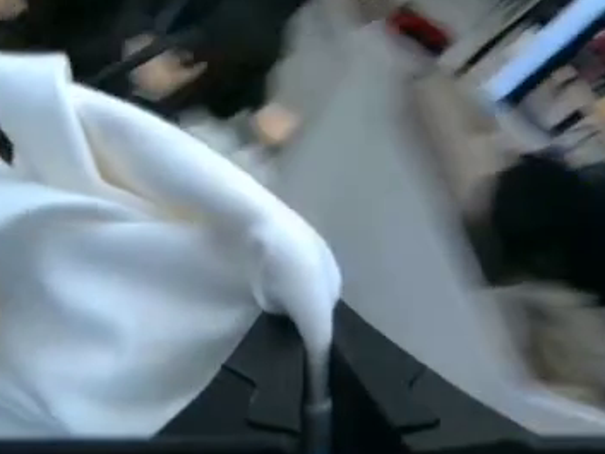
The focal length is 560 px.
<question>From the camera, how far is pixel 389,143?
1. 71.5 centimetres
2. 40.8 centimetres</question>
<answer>2</answer>
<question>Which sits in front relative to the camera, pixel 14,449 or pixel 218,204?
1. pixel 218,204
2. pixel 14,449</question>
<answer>2</answer>
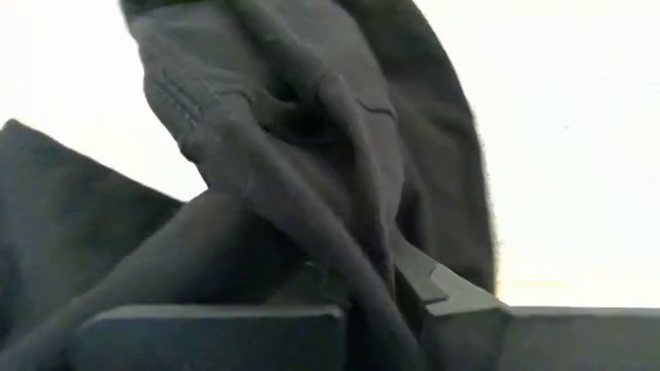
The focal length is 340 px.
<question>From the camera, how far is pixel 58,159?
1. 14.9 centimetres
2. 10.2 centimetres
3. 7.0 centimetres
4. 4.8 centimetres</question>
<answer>1</answer>
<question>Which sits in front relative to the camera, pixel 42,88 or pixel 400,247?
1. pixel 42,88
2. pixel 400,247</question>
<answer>2</answer>
